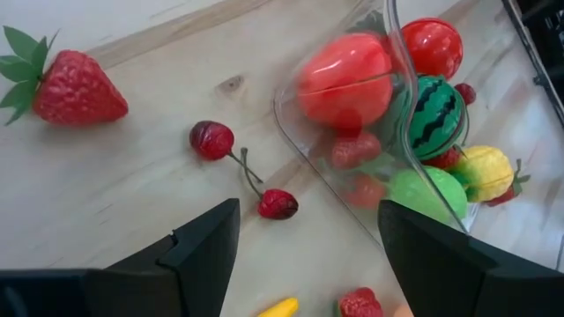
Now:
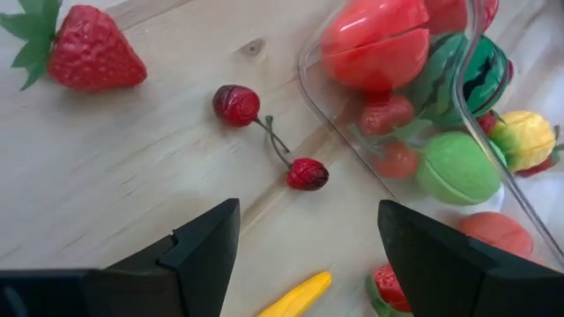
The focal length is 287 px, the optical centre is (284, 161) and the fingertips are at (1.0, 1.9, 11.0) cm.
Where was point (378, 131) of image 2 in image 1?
[346, 165]
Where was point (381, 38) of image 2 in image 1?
[350, 82]
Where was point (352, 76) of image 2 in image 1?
[323, 113]
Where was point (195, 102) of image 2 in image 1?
[173, 134]
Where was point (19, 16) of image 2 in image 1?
[13, 63]
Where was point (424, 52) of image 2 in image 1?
[388, 96]
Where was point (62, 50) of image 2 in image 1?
[47, 92]
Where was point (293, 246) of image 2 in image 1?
[262, 272]
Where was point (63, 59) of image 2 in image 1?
[48, 100]
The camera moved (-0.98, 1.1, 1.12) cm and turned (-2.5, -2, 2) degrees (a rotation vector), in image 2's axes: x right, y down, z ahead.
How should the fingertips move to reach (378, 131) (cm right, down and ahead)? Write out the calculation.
Match in image 1: (346, 165)
Lens distortion: small
With the camera's turn undone = (346, 165) rotated by (2.5, 2, -2) degrees = (356, 150)
Parallax in x = 356 − 378 = -22 px
Pixels from centre = 356 − 284 = 72 px
Depth = (focal length × move right − pixels from centre × move ahead) ÷ parallax = (287 × (-0.98) − 72 × 1.12) ÷ (-22) = (-281.26 − 80.64) ÷ (-22) = -361.9 ÷ (-22) = 16.4 cm
Right of the camera = (x − centre x) × depth ÷ focal length = (378 − 284) × 16.4 ÷ 287 = 5.4 cm
Down from the camera = (y − centre y) × depth ÷ focal length = (131 − 161) × 16.4 ÷ 287 = -1.7 cm
Offset = (right, down, depth) − fingertips = (5.4, -1.7, 16.4) − (1.0, 1.9, 11.0) = (4.4, -3.6, 5.4) cm
If I closed now, would that point be between the fingertips? no
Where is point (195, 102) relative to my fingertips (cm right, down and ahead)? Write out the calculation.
Match in image 1: (173, 134)
Lens distortion: small
With the camera's turn undone = (173, 134) rotated by (2.5, 2, -2) degrees = (183, 125)
Parallax in y = 125 − 102 = 23 px
Pixels from centre = 125 − 161 = -36 px
Depth = (focal length × move down − pixels from centre × move ahead) ÷ parallax = (287 × 1.1 − (-36) × 1.12) ÷ 23 = (315.7 − (-40.32)) ÷ 23 = 356.02 ÷ 23 = 15.5 cm
Right of the camera = (x − centre x) × depth ÷ focal length = (195 − 284) × 15.5 ÷ 287 = -4.8 cm
Down from the camera = (y − centre y) × depth ÷ focal length = (102 − 161) × 15.5 ÷ 287 = -3.2 cm
Offset = (right, down, depth) − fingertips = (-4.8, -3.2, 15.5) − (1.0, 1.9, 11.0) = (-5.8, -5.1, 4.5) cm
If I closed now, would that point be between the fingertips? no
